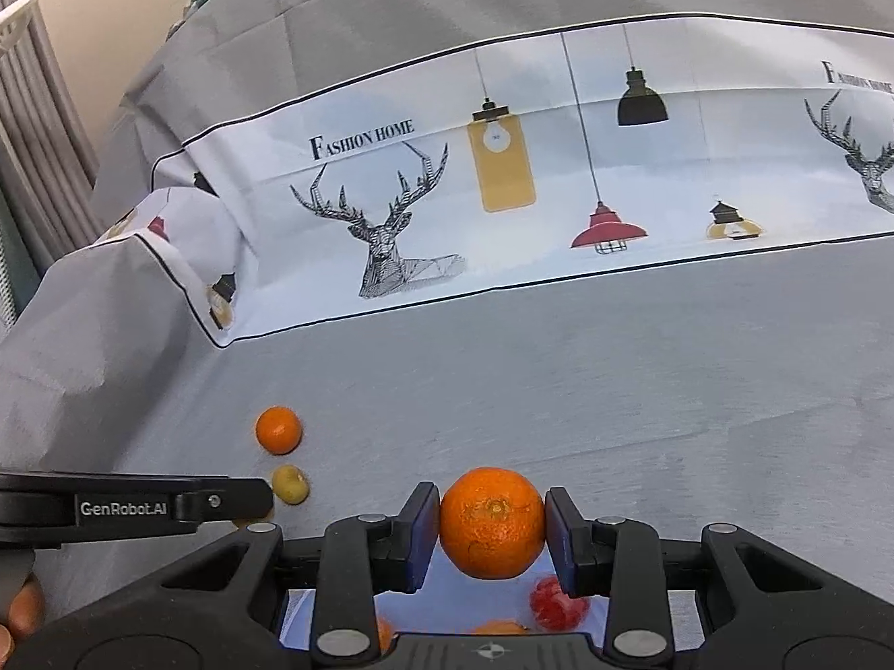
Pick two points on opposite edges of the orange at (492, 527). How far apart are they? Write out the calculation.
True size ≈ 3.2 cm
Edge pixels: (492, 467), (492, 580)
Apparent size = 580 - 467 = 113 px
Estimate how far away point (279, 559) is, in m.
0.085
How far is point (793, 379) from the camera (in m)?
0.325
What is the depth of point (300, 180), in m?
0.551
